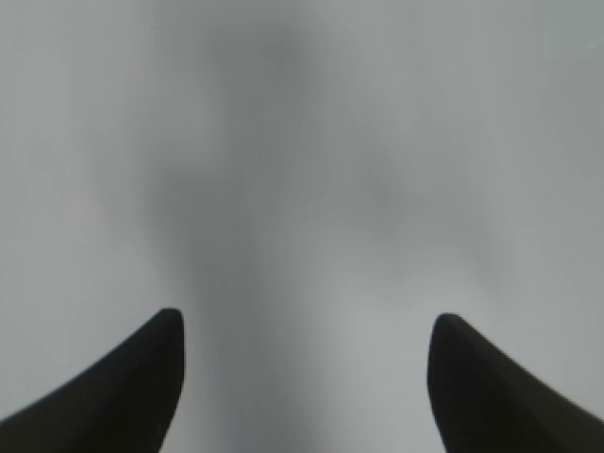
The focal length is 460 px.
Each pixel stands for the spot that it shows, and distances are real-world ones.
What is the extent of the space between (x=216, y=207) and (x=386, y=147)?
0.08 m

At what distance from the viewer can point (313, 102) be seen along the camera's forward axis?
0.689 feet

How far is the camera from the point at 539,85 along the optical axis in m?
0.20

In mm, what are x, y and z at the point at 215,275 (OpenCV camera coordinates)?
(-39, 29, 210)

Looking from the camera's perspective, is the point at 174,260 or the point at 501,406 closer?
the point at 501,406

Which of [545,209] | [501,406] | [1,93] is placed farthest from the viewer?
[1,93]

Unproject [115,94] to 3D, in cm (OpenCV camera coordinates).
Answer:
(-8.9, -5.6, 22.4)

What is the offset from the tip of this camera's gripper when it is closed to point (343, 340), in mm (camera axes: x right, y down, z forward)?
(16, 23, 79)

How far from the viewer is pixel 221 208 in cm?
21.2

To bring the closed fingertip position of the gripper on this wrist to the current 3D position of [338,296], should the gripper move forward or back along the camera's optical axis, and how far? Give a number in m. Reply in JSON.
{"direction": "forward", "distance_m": 0.081}

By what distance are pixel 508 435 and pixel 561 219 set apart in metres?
0.14

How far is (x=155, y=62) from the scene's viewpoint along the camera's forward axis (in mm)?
222

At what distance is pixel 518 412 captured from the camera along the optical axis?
0.08 m

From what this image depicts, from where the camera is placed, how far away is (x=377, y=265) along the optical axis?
200mm

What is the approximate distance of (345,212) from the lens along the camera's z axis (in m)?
0.20

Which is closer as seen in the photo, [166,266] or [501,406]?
[501,406]

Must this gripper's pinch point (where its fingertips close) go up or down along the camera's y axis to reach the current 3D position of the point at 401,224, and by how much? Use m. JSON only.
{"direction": "up", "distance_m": 0.026}

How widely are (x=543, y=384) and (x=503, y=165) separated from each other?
0.415ft

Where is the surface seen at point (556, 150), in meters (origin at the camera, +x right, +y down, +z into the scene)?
(0.105, -0.025, 0.193)

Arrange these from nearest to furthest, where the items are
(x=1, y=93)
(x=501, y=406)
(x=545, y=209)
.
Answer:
(x=501, y=406) < (x=545, y=209) < (x=1, y=93)

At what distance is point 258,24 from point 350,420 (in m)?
0.18

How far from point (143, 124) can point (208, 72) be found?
0.04m

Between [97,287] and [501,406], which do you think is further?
[97,287]

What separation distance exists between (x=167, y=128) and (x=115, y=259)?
6.5 cm

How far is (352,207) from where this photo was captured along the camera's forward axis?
0.20m

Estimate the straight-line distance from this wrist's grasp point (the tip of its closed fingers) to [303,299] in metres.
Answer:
0.08

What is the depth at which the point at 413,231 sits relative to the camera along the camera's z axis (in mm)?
199
